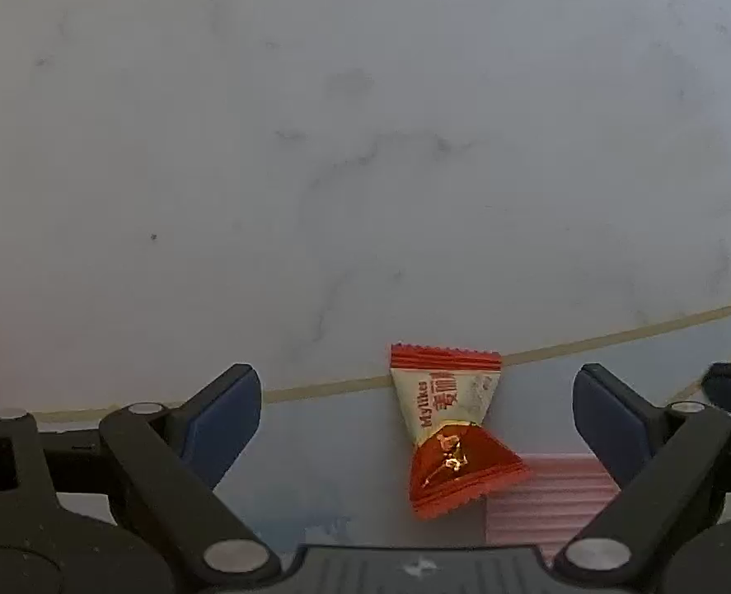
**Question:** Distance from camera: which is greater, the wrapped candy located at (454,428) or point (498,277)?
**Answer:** Point (498,277).

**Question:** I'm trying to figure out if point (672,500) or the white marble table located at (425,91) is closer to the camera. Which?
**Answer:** Point (672,500).

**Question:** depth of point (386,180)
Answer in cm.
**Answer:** 22.3 centimeters.

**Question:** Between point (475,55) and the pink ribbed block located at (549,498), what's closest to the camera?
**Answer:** The pink ribbed block located at (549,498).

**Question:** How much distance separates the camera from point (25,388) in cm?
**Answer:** 18.3 centimeters.

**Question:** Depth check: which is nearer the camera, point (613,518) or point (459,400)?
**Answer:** Point (613,518).

